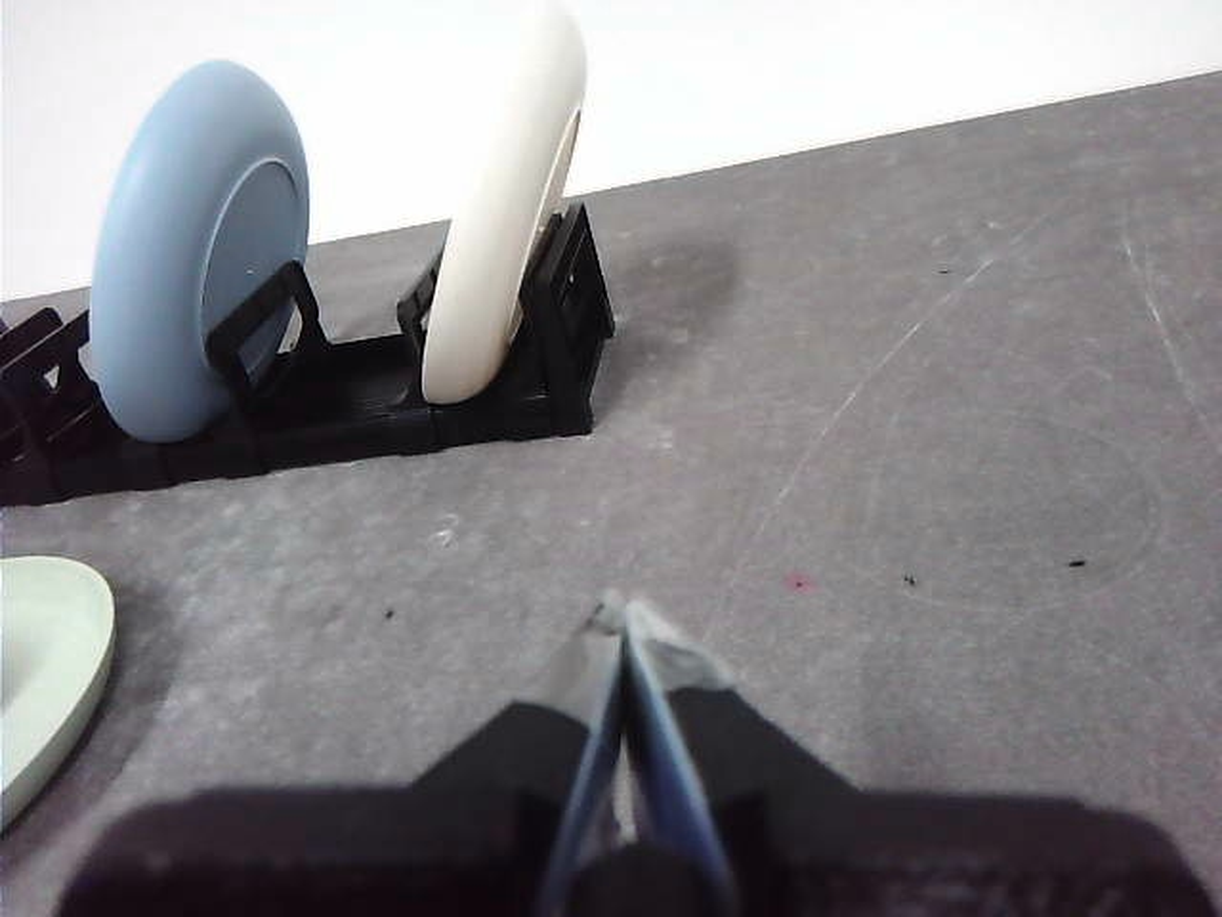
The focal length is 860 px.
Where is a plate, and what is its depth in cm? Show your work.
Position in the image: (210, 199)
Endpoints: (111, 413), (272, 90)
Size in pixels = √((272 - 111)² + (413 - 90)²) = 361 px
True size ≈ 17.5 cm
Distance = focal length × true size / size in pixels = 860 × 17.5 / 361 = 41.7 cm
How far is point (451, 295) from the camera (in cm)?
35.5
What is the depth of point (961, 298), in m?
0.45
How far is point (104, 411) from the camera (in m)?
0.52
